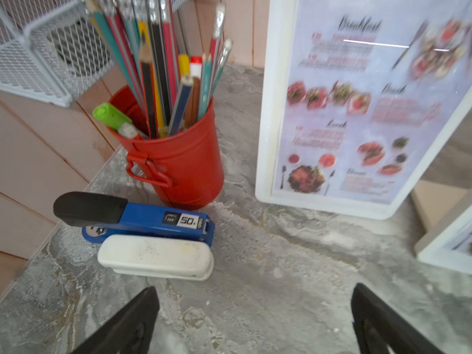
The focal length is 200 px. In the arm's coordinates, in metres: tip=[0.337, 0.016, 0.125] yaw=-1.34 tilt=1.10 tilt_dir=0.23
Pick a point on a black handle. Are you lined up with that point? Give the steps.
Black handle: pixel (91, 208)
Going straight down, the gripper lands at: (253, 314)
Error right in the image ~ -0.156 m
Error up in the image ~ 0.077 m
Image right, in the arm's axes = (cos(yaw), sin(yaw)) = (cos(-1.34), sin(-1.34)) = (0.229, -0.973)
Image up, in the arm's axes = (-sin(yaw), cos(yaw)) = (0.973, 0.229)
Move = error right * image right + error up * image up = -0.156 * (0.229, -0.973) + 0.077 * (0.973, 0.229) = (0.039, 0.169) m
Target = tip + move = (0.337, 0.016) + (0.039, 0.169) = (0.376, 0.185) m
Distance to move = sqrt(0.039**2 + 0.169**2) = 0.173 m
Lined up (within 0.02 m)? 0.173 >= 0.02, so no
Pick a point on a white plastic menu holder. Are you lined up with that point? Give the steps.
White plastic menu holder: pixel (270, 123)
Going straight down, the gripper lands at: (253, 314)
Error right in the image ~ 0.016 m
Error up in the image ~ 0.138 m
Image right, in the arm's axes = (cos(yaw), sin(yaw)) = (cos(-1.34), sin(-1.34)) = (0.229, -0.973)
Image up, in the arm's axes = (-sin(yaw), cos(yaw)) = (0.973, 0.229)
Move = error right * image right + error up * image up = 0.016 * (0.229, -0.973) + 0.138 * (0.973, 0.229) = (0.138, 0.016) m
Target = tip + move = (0.337, 0.016) + (0.138, 0.016) = (0.475, 0.032) m
Distance to move = sqrt(0.138**2 + 0.016**2) = 0.139 m
Lined up (within 0.02 m)? 0.139 >= 0.02, so no
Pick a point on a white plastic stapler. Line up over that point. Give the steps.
White plastic stapler: pixel (156, 255)
Going straight down, the gripper lands at: (253, 314)
Error right in the image ~ -0.089 m
Error up in the image ~ 0.040 m
Image right, in the arm's axes = (cos(yaw), sin(yaw)) = (cos(-1.34), sin(-1.34)) = (0.229, -0.973)
Image up, in the arm's axes = (-sin(yaw), cos(yaw)) = (0.973, 0.229)
Move = error right * image right + error up * image up = -0.089 * (0.229, -0.973) + 0.040 * (0.973, 0.229) = (0.019, 0.096) m
Target = tip + move = (0.337, 0.016) + (0.019, 0.096) = (0.356, 0.112) m
Distance to move = sqrt(0.019**2 + 0.096**2) = 0.098 m
Already lined up (within 0.02 m)? 0.098 >= 0.02, so no
